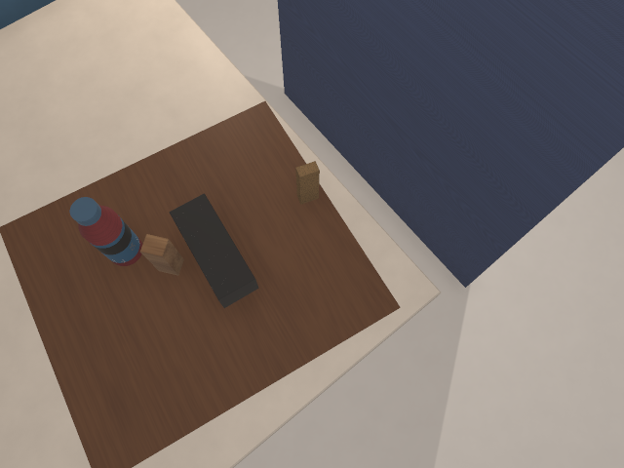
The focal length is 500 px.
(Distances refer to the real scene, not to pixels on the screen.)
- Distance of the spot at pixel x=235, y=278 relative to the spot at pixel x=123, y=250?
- About 14.8 centimetres
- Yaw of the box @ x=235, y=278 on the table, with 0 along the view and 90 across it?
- About 32 degrees
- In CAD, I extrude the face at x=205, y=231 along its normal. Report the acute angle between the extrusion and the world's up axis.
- About 0 degrees
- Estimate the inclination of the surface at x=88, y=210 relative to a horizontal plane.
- About 0 degrees
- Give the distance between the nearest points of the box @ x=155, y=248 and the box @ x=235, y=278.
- About 1.5 centimetres
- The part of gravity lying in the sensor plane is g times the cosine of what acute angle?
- About 69 degrees
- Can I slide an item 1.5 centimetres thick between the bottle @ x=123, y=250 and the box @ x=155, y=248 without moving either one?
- Yes
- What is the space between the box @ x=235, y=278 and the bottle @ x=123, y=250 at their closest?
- About 5.3 centimetres
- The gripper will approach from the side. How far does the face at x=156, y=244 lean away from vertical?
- About 90 degrees
